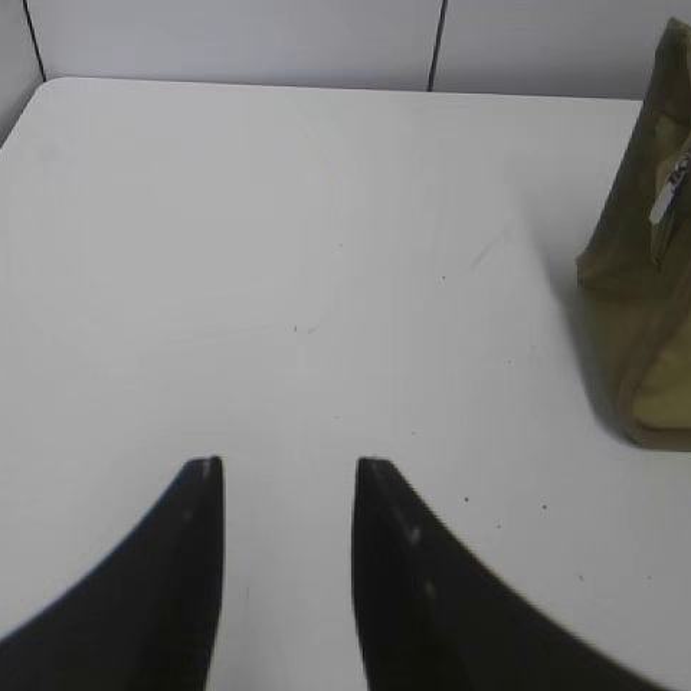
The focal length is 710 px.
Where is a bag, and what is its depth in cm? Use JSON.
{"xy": [655, 267], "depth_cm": 41.2}
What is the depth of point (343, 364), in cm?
44.4
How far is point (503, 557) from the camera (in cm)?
35.6
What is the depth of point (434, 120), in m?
0.642
